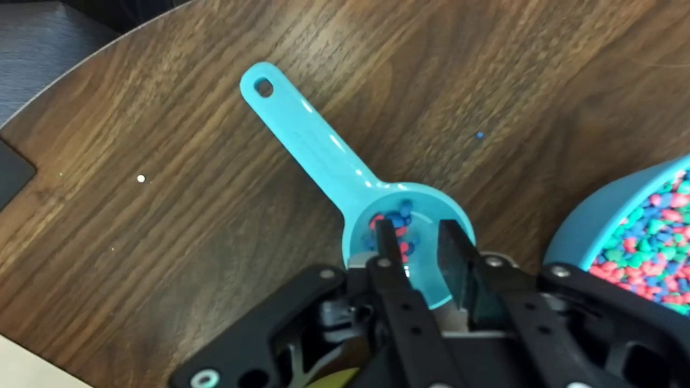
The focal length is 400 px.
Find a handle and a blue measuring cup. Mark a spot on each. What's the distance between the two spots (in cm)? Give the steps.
Handle: pixel (331, 163), depth ≈ 19.7 cm
Blue measuring cup: pixel (365, 197), depth ≈ 19.2 cm
Gap in the image plane ≈ 2.4 cm
Depth gap = 19.7 - 19.2 = 0.5 cm
Distance = √(gap in the image plane² + depth gap²) = √(2.4² + 0.5²) = 2.5 cm
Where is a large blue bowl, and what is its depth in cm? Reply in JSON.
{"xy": [590, 224], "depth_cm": 17.5}
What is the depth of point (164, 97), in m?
0.196
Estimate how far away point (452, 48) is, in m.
0.203
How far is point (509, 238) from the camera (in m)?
0.227
